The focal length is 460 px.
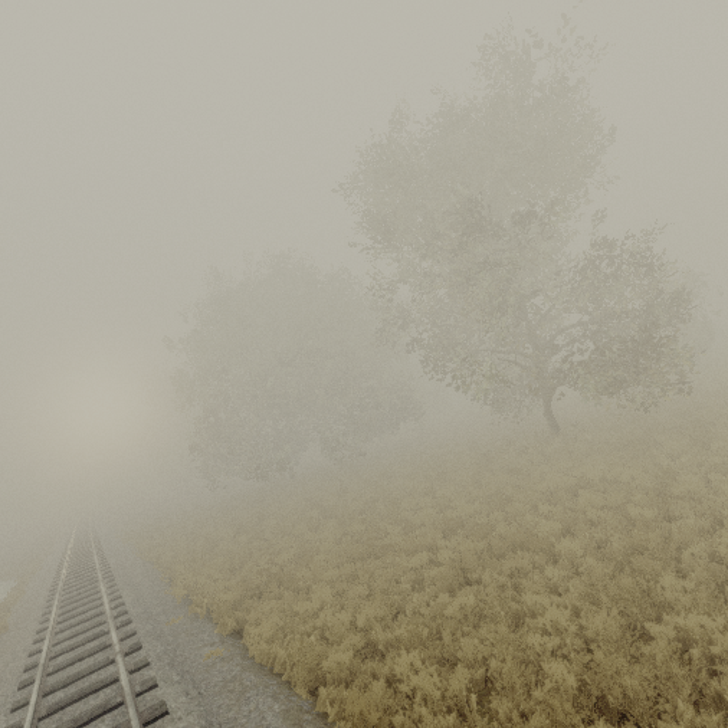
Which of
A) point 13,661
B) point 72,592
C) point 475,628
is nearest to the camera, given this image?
point 475,628

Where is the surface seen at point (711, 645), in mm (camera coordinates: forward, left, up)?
(6048, -4355, -3556)

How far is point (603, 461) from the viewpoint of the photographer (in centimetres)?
1551

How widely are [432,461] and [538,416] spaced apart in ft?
30.0

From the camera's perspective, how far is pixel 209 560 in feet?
58.5

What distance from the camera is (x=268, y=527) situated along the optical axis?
2115 centimetres

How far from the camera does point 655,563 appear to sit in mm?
8109

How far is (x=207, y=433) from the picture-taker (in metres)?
31.7

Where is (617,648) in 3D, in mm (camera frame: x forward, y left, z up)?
(6330, -3367, -3807)

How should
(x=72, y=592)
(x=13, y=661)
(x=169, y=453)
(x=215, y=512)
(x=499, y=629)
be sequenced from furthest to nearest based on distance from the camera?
(x=169, y=453), (x=215, y=512), (x=72, y=592), (x=13, y=661), (x=499, y=629)

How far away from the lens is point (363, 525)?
15.5 metres

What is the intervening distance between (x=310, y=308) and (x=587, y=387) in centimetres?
2283

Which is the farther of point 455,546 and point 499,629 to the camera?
point 455,546

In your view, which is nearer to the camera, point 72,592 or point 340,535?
point 340,535

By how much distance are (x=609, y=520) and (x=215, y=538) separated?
17208 millimetres

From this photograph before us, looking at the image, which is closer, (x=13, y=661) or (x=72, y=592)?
(x=13, y=661)

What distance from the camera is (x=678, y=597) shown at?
6630 millimetres

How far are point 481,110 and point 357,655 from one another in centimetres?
1917

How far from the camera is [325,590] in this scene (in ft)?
37.4

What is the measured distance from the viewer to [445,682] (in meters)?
6.48

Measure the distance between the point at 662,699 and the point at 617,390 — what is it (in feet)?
47.2

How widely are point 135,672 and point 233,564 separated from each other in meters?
7.12
